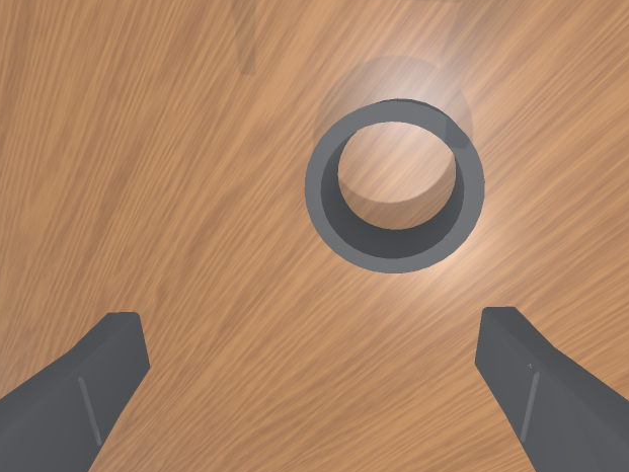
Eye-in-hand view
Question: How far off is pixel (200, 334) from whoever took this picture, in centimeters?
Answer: 34.0 cm

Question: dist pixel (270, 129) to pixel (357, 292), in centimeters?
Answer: 13.6 cm

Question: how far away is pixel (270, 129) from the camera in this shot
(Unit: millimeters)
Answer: 249 mm

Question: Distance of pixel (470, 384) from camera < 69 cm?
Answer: yes

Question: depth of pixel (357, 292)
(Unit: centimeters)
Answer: 27.9 cm

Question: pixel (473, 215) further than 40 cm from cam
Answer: no

